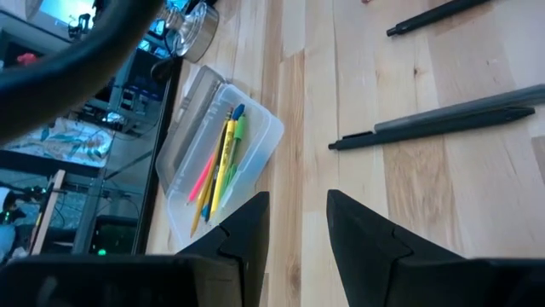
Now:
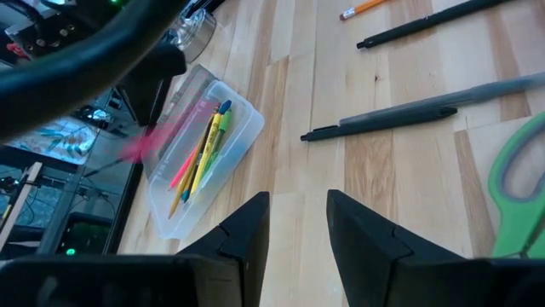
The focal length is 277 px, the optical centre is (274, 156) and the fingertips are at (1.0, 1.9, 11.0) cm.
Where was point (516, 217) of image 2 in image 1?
out of view
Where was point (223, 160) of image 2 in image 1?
[242, 176]
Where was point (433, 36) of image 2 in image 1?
[488, 14]
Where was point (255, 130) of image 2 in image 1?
[274, 139]
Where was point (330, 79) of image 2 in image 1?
[357, 75]
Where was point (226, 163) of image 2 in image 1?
[246, 178]
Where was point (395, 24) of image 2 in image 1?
[435, 3]
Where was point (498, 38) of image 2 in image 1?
out of view
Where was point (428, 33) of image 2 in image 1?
[482, 11]
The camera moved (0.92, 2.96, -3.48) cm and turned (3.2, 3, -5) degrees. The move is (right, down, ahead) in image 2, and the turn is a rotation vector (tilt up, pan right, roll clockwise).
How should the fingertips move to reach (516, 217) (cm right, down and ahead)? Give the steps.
In image 1: out of view, so can't triangulate
Depth by eye ≈ 15.7 cm
Right of the camera ≈ 13.9 cm
Down from the camera ≈ 3.5 cm
From the fingertips = (right, down, depth) − fingertips = (13.9, 3.5, 15.7) − (1.0, 1.9, 11.0) = (12.9, 1.6, 4.7) cm
Between the fingers? no
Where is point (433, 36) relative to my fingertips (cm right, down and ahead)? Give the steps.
In image 1: (488, 14)
Lens distortion: small
Corrected for the turn = (488, 14) rotated by (-3.2, -3, 5) degrees = (471, 55)
Disparity in x = 471 − 433 = 38 px
Pixels from centre = 471 − 274 = 197 px
Depth = (focal length × move right − pixels from centre × move ahead) ÷ disparity = (277 × 0.92 − 197 × (-3.48)) ÷ 38 = (254.84 − (-685.56)) ÷ 38 = 940.4 ÷ 38 = 24.7 cm
Right of the camera ≈ 14.3 cm
Down from the camera ≈ -10.9 cm
From the fingertips = (right, down, depth) − fingertips = (14.3, -10.9, 24.7) − (1.0, 1.9, 11.0) = (13.3, -12.8, 13.7) cm
Between the fingers? no
